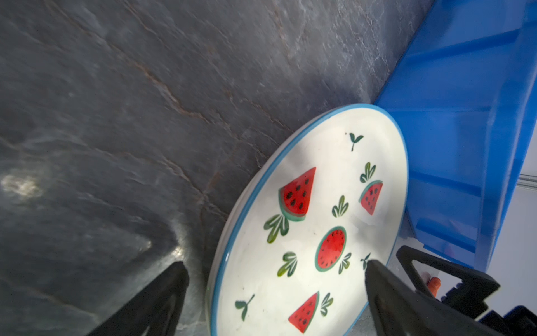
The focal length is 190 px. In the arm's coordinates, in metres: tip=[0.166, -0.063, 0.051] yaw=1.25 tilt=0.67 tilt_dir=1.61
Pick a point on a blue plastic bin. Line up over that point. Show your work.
Blue plastic bin: at (457, 96)
Spot straight below the gripper: (249, 251)
Offset right in the image ≈ 0.152 m
Offset up in the image ≈ 0.084 m
Image right, in the arm's axes = (cos(yaw), sin(yaw)) = (cos(1.25), sin(1.25)) = (0.315, 0.949)
Image up, in the arm's axes = (-sin(yaw), cos(yaw)) = (-0.949, 0.315)
Move = offset right × image right + offset up × image up = 0.152 × (0.315, 0.949) + 0.084 × (-0.949, 0.315) = (-0.032, 0.171) m
New position = tip + move = (0.166, -0.063) + (-0.032, 0.171) = (0.134, 0.108) m
Length of the move = √((-0.032)² + 0.171²) = 0.174 m
Lined up already (within 0.02 m)? 0.174 ≥ 0.02, so no
